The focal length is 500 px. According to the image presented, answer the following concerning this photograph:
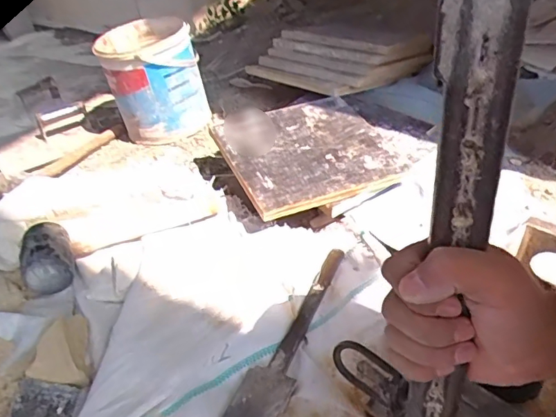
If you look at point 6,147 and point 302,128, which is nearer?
point 302,128

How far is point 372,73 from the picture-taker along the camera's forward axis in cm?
94.4

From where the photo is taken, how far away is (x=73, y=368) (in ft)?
1.794

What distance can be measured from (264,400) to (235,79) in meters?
0.746

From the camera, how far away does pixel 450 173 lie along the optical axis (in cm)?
24.8

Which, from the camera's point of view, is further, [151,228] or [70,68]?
[70,68]

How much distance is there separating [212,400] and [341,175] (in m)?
0.355

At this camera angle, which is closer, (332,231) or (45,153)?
(332,231)

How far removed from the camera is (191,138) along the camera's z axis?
3.091 ft

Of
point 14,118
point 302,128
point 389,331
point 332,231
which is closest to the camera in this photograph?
point 389,331

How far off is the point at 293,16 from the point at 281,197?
33.83 inches

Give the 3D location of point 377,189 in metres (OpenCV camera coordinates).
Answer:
(0.145, -0.028, 0.731)

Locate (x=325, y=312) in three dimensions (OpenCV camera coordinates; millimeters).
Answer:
(59, 129, 618)

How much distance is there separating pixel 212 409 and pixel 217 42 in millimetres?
998

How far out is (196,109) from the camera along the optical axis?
918 millimetres

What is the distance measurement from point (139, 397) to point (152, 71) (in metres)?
0.529

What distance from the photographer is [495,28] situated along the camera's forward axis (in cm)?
21.7

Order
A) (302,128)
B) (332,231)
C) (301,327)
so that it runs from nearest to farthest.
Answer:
(301,327)
(332,231)
(302,128)

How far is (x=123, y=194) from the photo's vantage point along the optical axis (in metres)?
0.768

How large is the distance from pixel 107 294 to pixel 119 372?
14.3 cm

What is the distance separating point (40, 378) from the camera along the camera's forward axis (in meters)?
0.531

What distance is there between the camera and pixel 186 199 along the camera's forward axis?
29.95 inches

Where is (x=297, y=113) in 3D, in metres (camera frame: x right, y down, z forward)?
(0.033, -0.161, 0.850)
